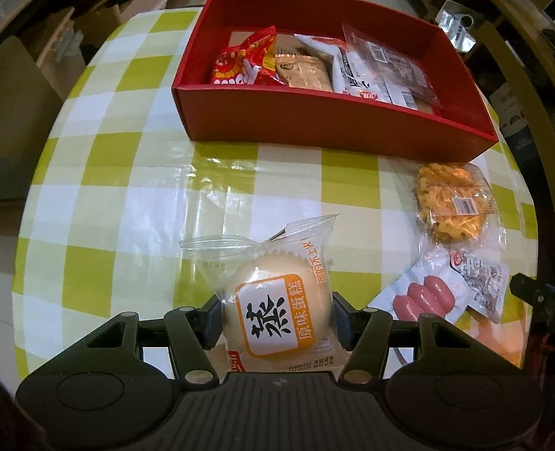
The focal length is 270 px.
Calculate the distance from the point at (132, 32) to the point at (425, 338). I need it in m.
Roughly 0.432 m
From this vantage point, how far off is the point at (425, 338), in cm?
Roughly 7.3 cm
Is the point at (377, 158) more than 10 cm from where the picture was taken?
Yes
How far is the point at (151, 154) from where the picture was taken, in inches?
Roughly 8.5 in
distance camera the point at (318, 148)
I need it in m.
Roughly 0.234 m
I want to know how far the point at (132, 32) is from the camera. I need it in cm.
Roughly 25.8 cm
